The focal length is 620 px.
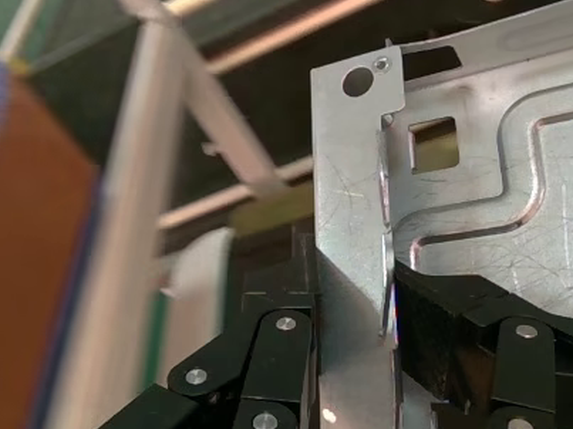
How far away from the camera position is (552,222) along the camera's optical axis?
174 millimetres

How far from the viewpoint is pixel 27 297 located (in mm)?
260

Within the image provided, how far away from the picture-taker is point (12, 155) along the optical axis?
273 mm

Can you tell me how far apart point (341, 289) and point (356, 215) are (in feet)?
0.065

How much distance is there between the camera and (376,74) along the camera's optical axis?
173 mm

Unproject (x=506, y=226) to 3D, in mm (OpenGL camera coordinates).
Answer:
(63, -4, -178)

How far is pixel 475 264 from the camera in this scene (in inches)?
6.95

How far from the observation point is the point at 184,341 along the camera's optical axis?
573 mm

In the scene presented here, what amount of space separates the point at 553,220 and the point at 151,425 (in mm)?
129

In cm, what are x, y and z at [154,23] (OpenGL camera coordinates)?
(-11.0, 15.8, -52.0)

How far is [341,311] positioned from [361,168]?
39mm

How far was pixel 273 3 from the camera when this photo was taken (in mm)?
906

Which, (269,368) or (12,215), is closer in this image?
(269,368)

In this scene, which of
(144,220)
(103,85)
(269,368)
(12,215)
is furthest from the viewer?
(103,85)

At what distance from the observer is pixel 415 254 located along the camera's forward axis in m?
0.184

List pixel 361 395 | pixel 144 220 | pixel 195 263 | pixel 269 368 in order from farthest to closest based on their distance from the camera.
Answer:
pixel 195 263 > pixel 144 220 > pixel 361 395 > pixel 269 368

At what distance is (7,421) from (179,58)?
369mm

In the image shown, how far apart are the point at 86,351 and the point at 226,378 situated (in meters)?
0.207

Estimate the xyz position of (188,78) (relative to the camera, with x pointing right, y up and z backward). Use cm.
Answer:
(-8.7, 12.0, -55.6)

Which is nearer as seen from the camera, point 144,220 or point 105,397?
point 105,397

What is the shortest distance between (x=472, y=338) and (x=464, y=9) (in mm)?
1360

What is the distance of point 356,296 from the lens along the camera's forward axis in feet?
0.484

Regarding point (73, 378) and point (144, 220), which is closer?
point (73, 378)
